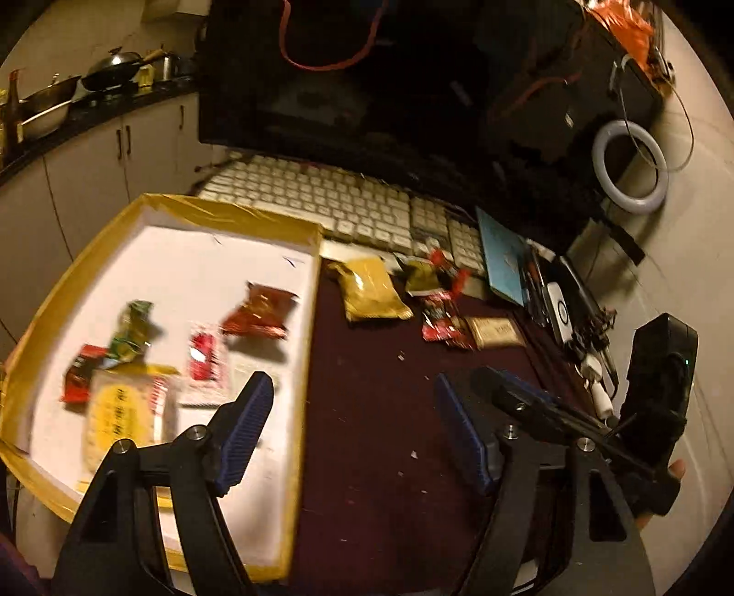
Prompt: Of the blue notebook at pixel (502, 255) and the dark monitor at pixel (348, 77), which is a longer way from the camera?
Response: blue notebook

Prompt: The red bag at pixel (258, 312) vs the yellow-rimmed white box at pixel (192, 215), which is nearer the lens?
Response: red bag

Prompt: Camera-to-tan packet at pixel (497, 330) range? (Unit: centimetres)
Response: 30.6

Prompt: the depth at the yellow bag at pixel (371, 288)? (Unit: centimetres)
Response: 26.9

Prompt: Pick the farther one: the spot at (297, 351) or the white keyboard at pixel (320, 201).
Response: white keyboard at pixel (320, 201)

